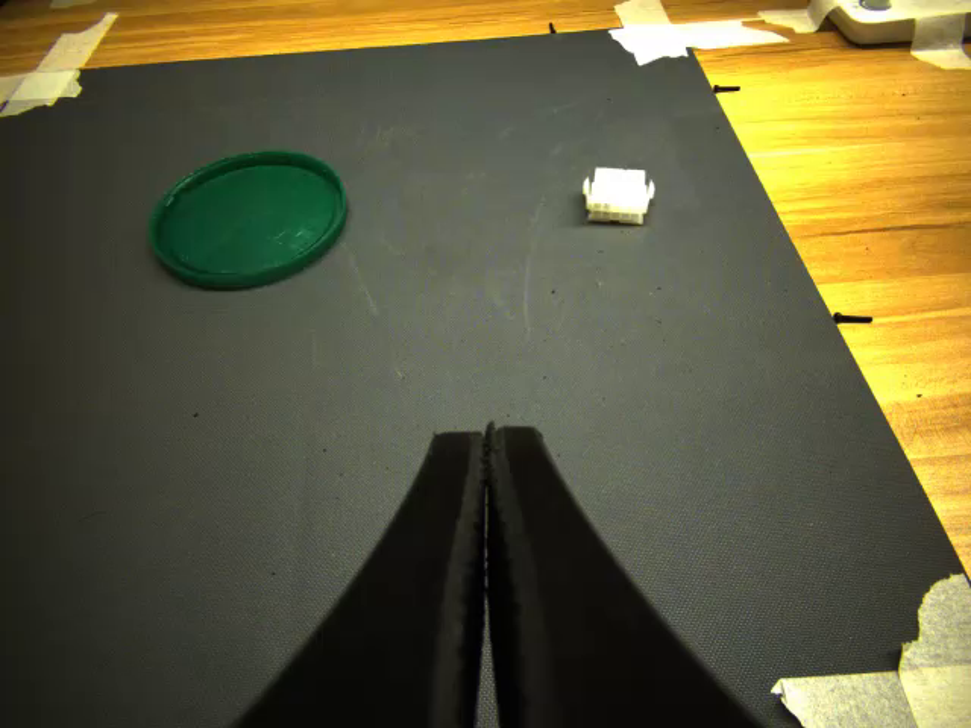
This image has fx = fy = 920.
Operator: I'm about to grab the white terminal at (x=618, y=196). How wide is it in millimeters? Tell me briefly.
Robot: 27 mm, roughly.
